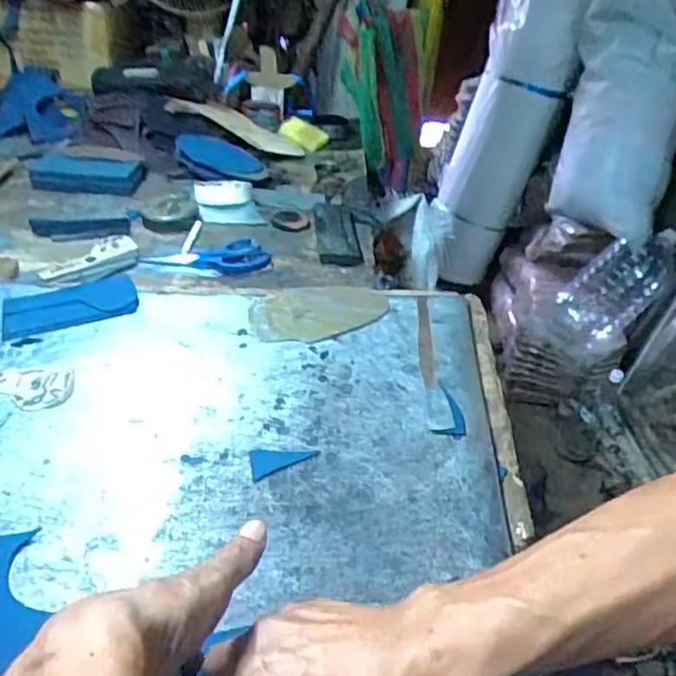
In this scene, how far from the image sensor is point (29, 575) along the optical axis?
44.0 cm

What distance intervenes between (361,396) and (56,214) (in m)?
0.516

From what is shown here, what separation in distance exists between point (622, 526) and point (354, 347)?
371 millimetres

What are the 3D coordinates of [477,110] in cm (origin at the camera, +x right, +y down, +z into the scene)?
(46.7, -75.8, 216.9)

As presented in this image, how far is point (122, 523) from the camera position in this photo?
47.7 cm

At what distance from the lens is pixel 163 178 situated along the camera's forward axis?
104.6cm

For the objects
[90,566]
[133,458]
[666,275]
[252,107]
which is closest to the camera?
[90,566]

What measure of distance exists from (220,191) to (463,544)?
652mm

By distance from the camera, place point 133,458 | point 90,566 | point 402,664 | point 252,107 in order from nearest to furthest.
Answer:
point 402,664
point 90,566
point 133,458
point 252,107

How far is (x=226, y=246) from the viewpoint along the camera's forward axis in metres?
0.840

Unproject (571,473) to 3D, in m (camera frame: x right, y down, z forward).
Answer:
(0.638, 0.371, 1.778)

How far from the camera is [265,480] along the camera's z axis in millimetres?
515

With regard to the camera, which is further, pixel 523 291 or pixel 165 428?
pixel 523 291

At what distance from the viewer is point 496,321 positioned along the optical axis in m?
2.245

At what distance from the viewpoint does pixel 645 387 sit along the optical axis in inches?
80.36

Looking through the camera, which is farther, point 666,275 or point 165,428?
point 666,275

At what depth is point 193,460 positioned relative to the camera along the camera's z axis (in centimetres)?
53.1

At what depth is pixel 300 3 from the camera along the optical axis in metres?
1.684

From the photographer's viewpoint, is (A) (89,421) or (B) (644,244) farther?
(B) (644,244)

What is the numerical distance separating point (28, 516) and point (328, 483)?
0.733 feet

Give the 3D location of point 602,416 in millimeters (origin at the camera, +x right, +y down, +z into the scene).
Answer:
(737, 218, 1810)

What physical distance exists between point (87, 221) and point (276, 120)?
1.688ft

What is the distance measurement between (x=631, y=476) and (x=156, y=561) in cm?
160.3
